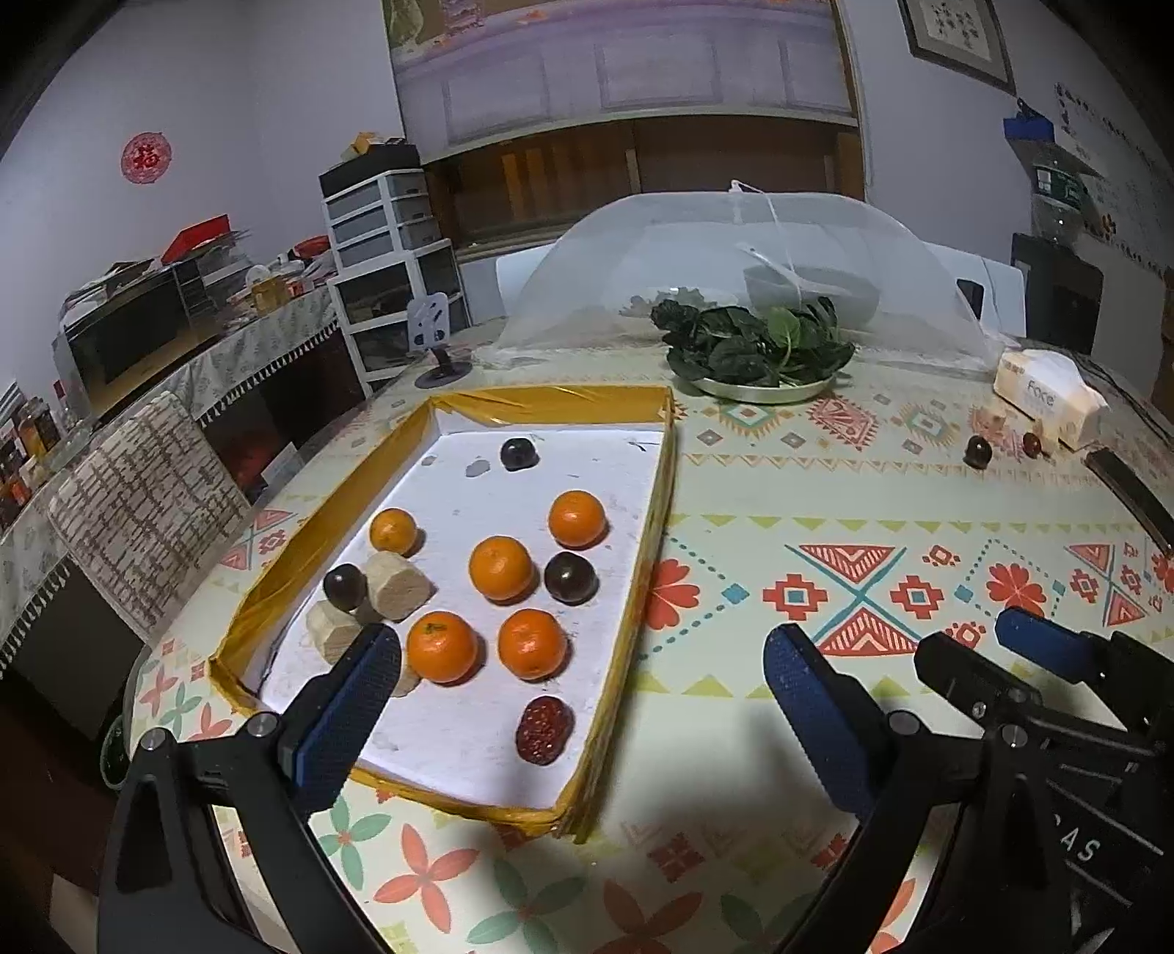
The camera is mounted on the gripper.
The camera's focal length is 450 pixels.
Question: Where in the image do you see a bare patterned tabletop, and how far from the camera (in metres)?
Answer: [844, 529], 0.26 m

Question: Before I do anything, I need to know how wide the dark plum seen at [571, 577] is. Round it.
Answer: 0.03 m.

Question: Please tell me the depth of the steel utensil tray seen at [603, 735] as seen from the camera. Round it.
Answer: Steel utensil tray not visible.

Question: Point to a red date, then give the depth in metres.
Answer: [544, 729], 0.17 m

Question: Give a pixel on any tray, and its distance along the optical axis in metres.
Answer: [665, 470], 0.28 m

